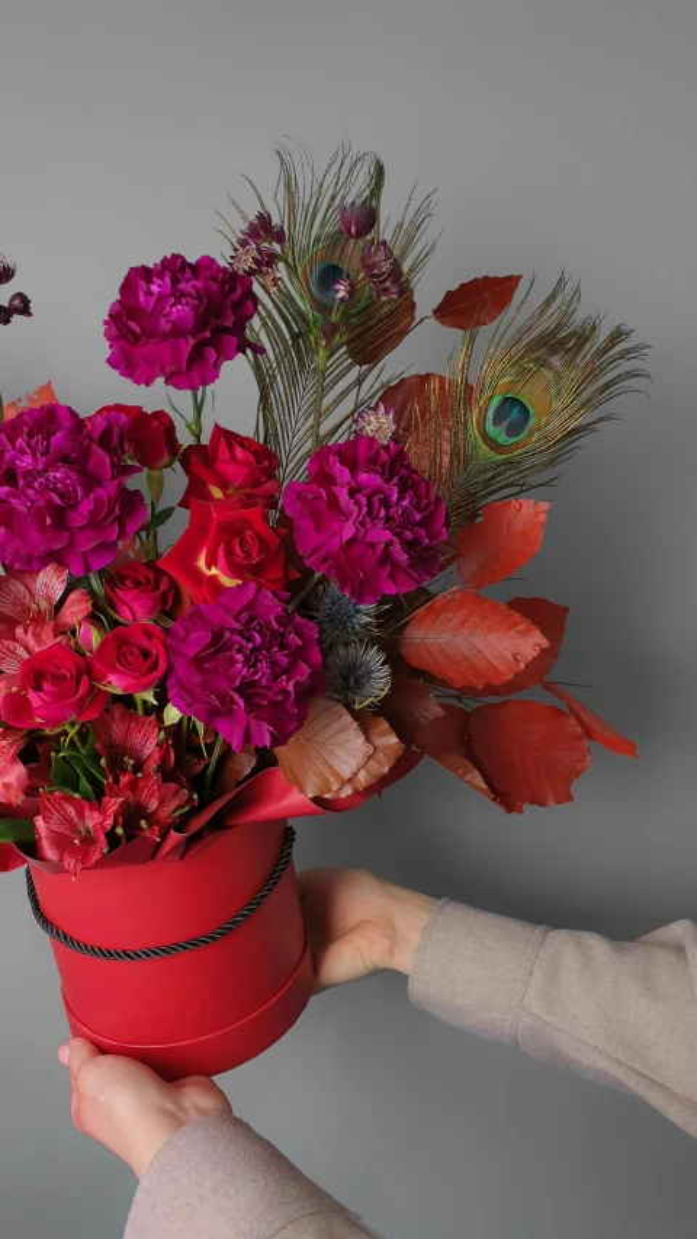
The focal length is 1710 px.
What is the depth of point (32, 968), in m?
1.13
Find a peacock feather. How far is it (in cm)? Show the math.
Location: (312, 308)
Opposite edges: (301, 474), (350, 148)
Span in pixels = √((350 − 301)² + (474 − 148)²) = 330 px
Physical span ≈ 16.8 cm
Distance from the camera = focal length × physical span ÷ span in pixels = 1710 × 16.8 ÷ 330 = 87.1 cm
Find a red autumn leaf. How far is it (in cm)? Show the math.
Location: (469, 639)
Opposite edges: (401, 636), (545, 645)
Span in pixels = √((545 − 401)² + (645 − 636)²) = 144 px
Physical span ≈ 6.7 cm
Distance from the camera = focal length × physical span ÷ span in pixels = 1710 × 6.7 ÷ 144 = 79.6 cm
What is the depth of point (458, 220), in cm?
99.5
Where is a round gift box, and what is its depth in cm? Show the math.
Location: (195, 981)
Opposite edges: (58, 966), (305, 940)
Span in pixels = √((305 − 58)² + (966 − 940)²) = 248 px
Physical span ≈ 12.4 cm
Distance from the camera = focal length × physical span ÷ span in pixels = 1710 × 12.4 ÷ 248 = 85.5 cm
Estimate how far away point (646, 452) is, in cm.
103.7
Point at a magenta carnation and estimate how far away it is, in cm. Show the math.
Location: (368, 519)
Opposite edges: (315, 452), (418, 584)
Span in pixels = √((418 − 315)² + (584 − 452)²) = 167 px
Physical span ≈ 7.1 cm
Distance from the camera = focal length × physical span ÷ span in pixels = 1710 × 7.1 ÷ 167 = 72.7 cm
